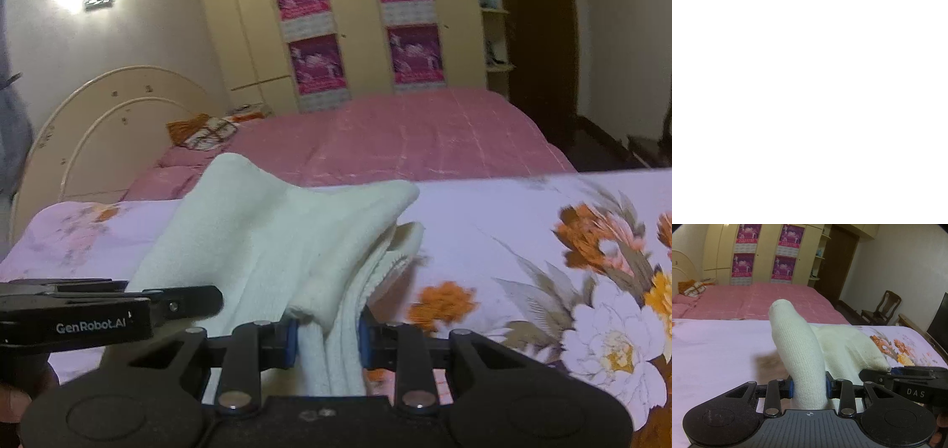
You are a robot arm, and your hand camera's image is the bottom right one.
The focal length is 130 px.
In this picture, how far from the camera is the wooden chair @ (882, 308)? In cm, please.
225.2 cm.
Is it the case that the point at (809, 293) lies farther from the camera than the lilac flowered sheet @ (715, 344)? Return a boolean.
True
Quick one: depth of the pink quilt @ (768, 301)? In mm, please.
1158 mm.
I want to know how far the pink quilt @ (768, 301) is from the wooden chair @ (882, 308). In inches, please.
Estimated: 85.8 in.
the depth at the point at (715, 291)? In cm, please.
123.5 cm from the camera.
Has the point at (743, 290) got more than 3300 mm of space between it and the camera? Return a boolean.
False
